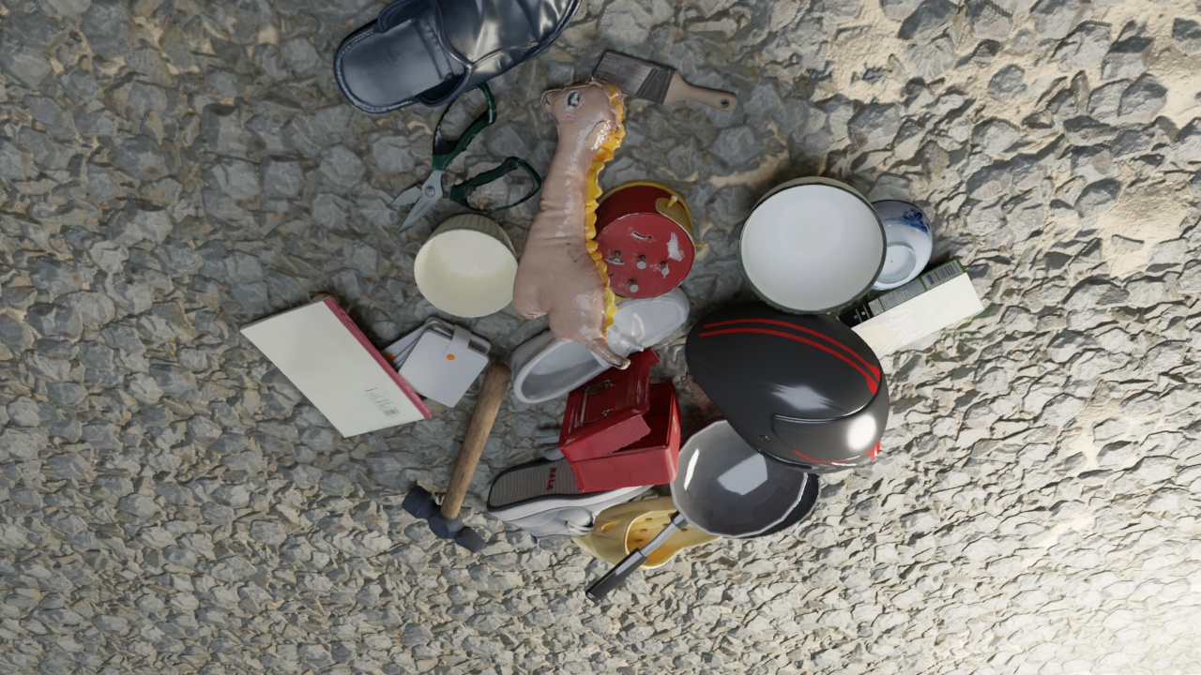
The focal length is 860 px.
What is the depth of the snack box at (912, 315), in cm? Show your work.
Opposite edges: (858, 335), (971, 280)
Physical size parallel to the image plane: about 14.9 cm
Size in the image = sqrt((971 - 858)^2 + (335 - 280)^2) = 126 px
Distance = focal length * physical size / size in the image = 860 * 14.9 / 126 = 101.7 cm
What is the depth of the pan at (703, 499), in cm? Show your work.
Opposite edges: (721, 419), (599, 600)
Physical size parallel to the image plane: about 28.8 cm
Size in the image = sqrt((721 - 599)^2 + (600 - 419)^2) = 218 px
Distance = focal length * physical size / size in the image = 860 * 28.8 / 218 = 113.6 cm
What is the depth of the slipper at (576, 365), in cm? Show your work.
Opposite edges: (511, 389), (685, 293)
Physical size parallel to the image plane: about 23.9 cm
Size in the image = sqrt((685 - 511)^2 + (389 - 293)^2) = 199 px
Distance = focal length * physical size / size in the image = 860 * 23.9 / 199 = 103.3 cm
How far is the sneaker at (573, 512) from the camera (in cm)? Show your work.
Opposite edges: (487, 511), (651, 486)
Physical size parallel to the image plane: about 23.0 cm
Size in the image = sqrt((651 - 487)^2 + (511 - 486)^2) = 166 px
Distance = focal length * physical size / size in the image = 860 * 23.0 / 166 = 119.2 cm
